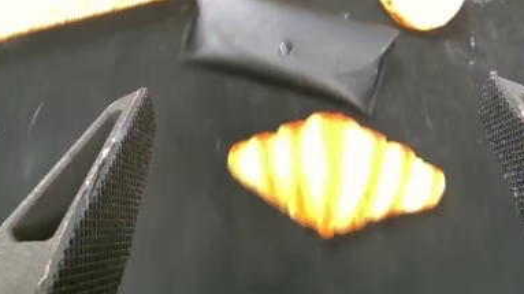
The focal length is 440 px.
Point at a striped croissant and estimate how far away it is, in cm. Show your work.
Pixel: (339, 177)
Edge pixels: (306, 225), (362, 127)
Size in the image = √((362 - 306)² + (225 - 127)²) = 113 px
Physical size ≈ 7.9 cm
Distance = focal length · physical size / size in the image = 440 · 7.9 / 113 = 30.8 cm
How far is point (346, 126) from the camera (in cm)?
31.2
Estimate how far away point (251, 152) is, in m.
0.309
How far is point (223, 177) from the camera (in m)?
0.320
